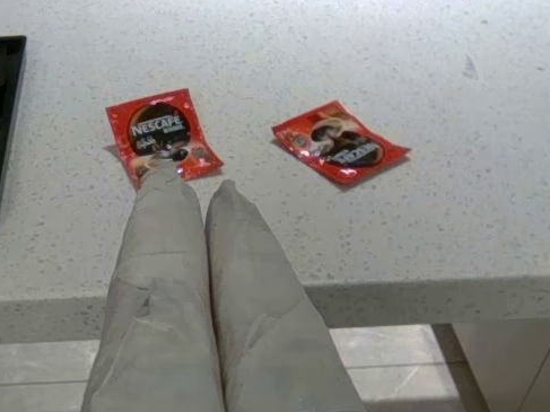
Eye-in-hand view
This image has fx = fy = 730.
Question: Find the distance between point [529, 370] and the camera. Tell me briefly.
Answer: 1.196 meters or so.

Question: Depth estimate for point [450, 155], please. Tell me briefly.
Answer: The camera is 0.539 meters from point [450, 155].

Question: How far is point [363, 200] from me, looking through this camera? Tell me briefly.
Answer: About 0.493 meters.

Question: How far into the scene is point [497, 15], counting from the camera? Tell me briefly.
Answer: Maybe 0.717 meters.

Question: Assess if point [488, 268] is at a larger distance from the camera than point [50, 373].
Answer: no

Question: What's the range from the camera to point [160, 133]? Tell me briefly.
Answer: 0.517 meters or so.

